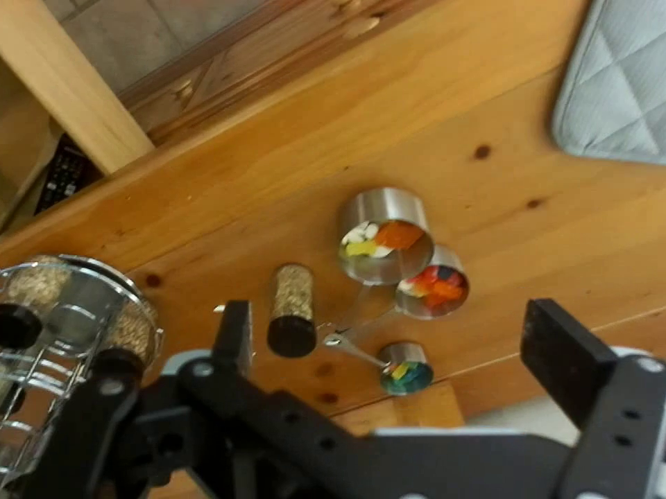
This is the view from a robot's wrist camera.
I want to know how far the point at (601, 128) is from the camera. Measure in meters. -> 0.434
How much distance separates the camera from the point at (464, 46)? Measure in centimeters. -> 39.7
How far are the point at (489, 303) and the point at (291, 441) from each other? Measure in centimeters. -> 49.7
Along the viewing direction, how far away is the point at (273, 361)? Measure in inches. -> 23.4
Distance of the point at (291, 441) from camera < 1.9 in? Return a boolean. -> false
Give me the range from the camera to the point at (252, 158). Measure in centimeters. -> 43.9
